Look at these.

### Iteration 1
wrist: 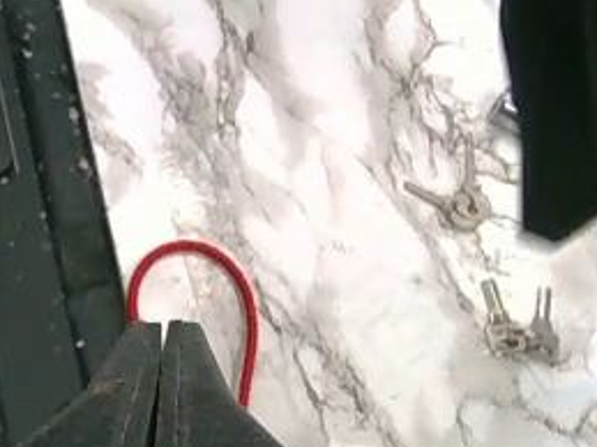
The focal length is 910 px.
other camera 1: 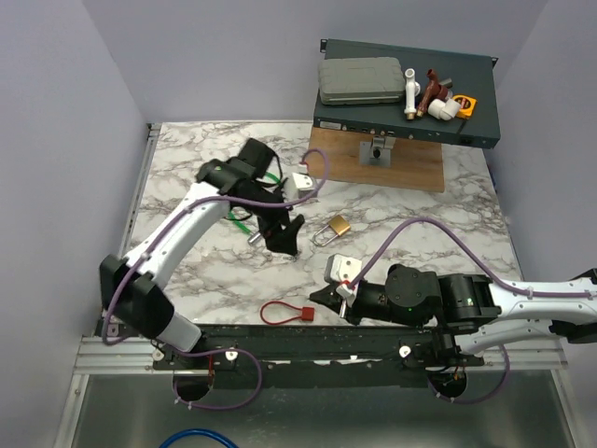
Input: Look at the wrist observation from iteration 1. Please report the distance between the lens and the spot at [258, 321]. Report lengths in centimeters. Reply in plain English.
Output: It's about 45.6 cm away.
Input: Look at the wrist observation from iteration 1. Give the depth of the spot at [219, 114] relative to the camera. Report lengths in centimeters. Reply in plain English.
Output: 49.8 cm, roughly.

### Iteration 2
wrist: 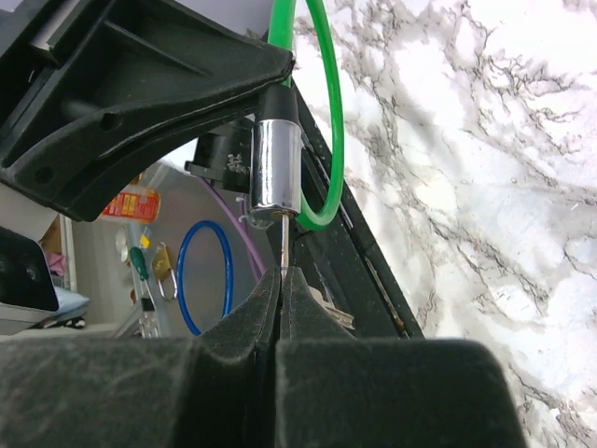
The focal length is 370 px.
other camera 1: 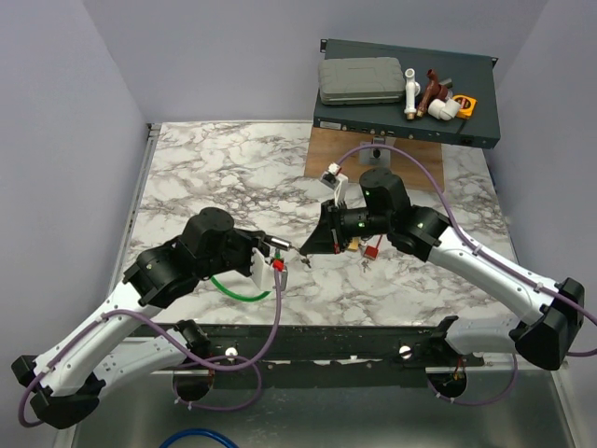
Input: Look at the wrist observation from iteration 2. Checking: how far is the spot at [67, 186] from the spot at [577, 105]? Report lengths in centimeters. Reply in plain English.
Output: I'd say 36.7 cm.
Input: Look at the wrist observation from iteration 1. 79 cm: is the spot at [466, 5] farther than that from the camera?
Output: No.
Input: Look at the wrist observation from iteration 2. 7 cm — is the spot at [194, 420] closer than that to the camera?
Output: Yes.
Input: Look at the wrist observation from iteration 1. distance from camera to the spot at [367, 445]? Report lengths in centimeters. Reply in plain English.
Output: Approximately 44.3 cm.
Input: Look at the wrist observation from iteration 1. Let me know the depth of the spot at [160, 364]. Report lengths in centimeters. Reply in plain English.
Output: I'd estimate 12.0 cm.
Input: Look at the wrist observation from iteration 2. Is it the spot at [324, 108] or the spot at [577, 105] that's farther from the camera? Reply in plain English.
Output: The more distant is the spot at [324, 108].
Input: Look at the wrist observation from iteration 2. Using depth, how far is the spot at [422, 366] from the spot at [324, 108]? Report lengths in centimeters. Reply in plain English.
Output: They're about 49.6 cm apart.
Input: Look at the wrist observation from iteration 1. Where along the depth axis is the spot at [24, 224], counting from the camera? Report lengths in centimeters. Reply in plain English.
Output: It's 45.4 cm away.
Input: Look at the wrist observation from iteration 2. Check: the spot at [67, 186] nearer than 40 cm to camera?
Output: Yes.
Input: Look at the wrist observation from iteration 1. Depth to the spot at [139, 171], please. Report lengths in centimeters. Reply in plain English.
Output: Around 47.5 cm.
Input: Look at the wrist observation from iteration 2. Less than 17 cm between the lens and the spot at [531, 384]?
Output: No.
